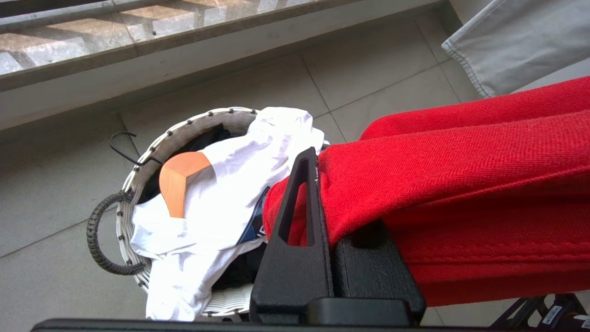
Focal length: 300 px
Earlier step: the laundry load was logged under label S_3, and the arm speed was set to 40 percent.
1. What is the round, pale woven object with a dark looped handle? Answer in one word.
Basket
2. What distance separates the spot at x=242, y=77 from the camera in metres?
0.916
3. Which of the white garment at x=221, y=194 and the tiled floor at x=56, y=194 is the camera farther from?
tiled floor
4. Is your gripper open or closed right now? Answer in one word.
Closed
5. How far back from the lens is the spot at x=350, y=137 in metres?
1.039
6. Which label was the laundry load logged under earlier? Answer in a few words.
Label S_3
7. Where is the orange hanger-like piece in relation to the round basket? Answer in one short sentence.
It is lying on the white clothing in the basket.
